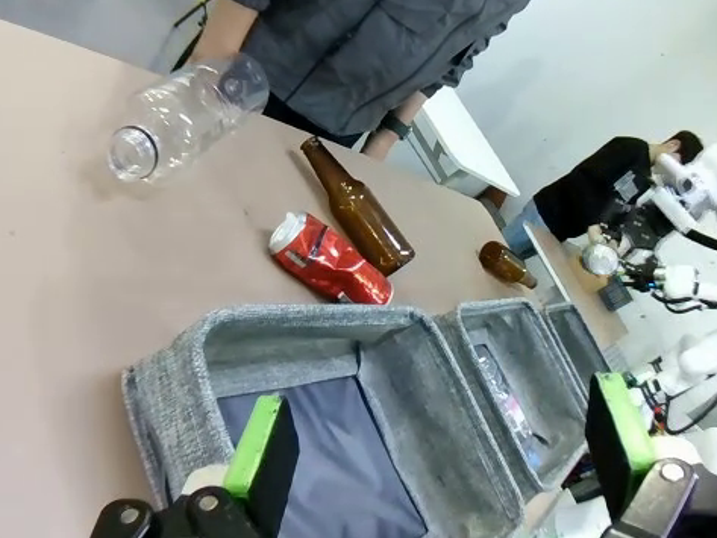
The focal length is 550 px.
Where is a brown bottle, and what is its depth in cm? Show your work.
Position in the image: (369, 226)
Edge pixels: (306, 142), (399, 268)
Span in pixels = √((399 − 306)² + (268 − 142)²) = 157 px
Physical span ≈ 19.3 cm
Distance = focal length × physical span / span in pixels = 550 × 19.3 / 157 = 67.6 cm
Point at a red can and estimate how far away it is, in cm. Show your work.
Position in the image: (308, 247)
Edge pixels: (314, 290), (349, 243)
Span in pixels = √((349 − 314)² + (290 − 243)²) = 59 px
Physical span ≈ 5.8 cm
Distance = focal length × physical span / span in pixels = 550 × 5.8 / 59 = 54.1 cm
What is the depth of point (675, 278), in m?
1.99
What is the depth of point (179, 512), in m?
0.10
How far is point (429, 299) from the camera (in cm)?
73.6
